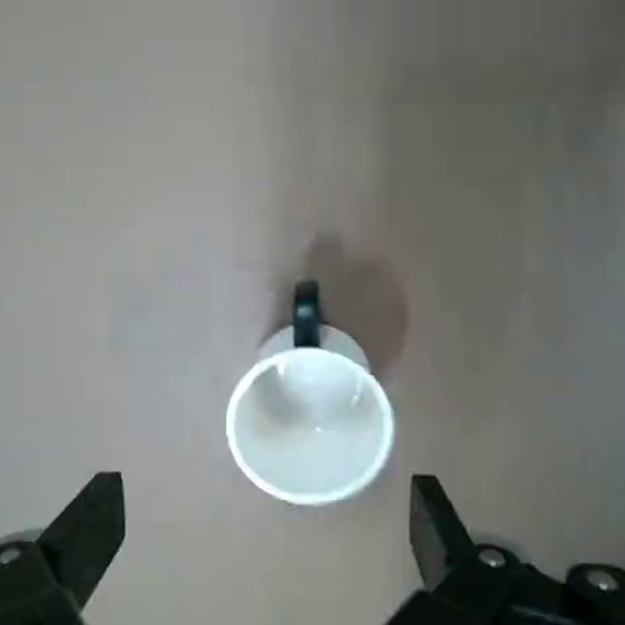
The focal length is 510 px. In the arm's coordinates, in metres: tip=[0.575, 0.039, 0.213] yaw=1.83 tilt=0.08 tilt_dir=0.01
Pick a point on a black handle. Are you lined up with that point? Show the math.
Black handle: pixel (307, 318)
Where the gripper would land: (290, 360)
Gap right in the image: about 0.010 m
Gap up in the image: about 0.022 m
Image right, in the arm's axes = (cos(yaw), sin(yaw)) = (cos(1.83), sin(1.83)) = (-0.256, 0.967)
Image up, in the arm's axes = (-sin(yaw), cos(yaw)) = (-0.967, -0.256)
Move = gap right * image right + gap up * image up = 0.010 * (-0.256, 0.967) + 0.022 * (-0.967, -0.256) = (-0.024, 0.004) m
New position = tip + move = (0.575, 0.039) + (-0.024, 0.004) = (0.551, 0.043) m
Length of the move = sqrt((-0.024)^2 + 0.004^2) = 0.024 m
Lined up (within 0.02 m)? 0.024 >= 0.02, so no
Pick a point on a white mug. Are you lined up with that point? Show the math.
White mug: pixel (310, 429)
Where the gripper would land: (290, 360)
Gap right in the image: about 0.010 m
Gap up in the image: about -0.074 m
Image right, in the arm's axes = (cos(yaw), sin(yaw)) = (cos(1.83), sin(1.83)) = (-0.256, 0.967)
Image up, in the arm's axes = (-sin(yaw), cos(yaw)) = (-0.967, -0.256)
Move = gap right * image right + gap up * image up = 0.010 * (-0.256, 0.967) + (-0.074) * (-0.967, -0.256) = (0.069, 0.029) m
New position = tip + move = (0.575, 0.039) + (0.069, 0.029) = (0.644, 0.068) m
Length of the move = sqrt(0.069^2 + 0.029^2) = 0.075 m
Lined up (within 0.02 m)? 0.075 >= 0.02, so no
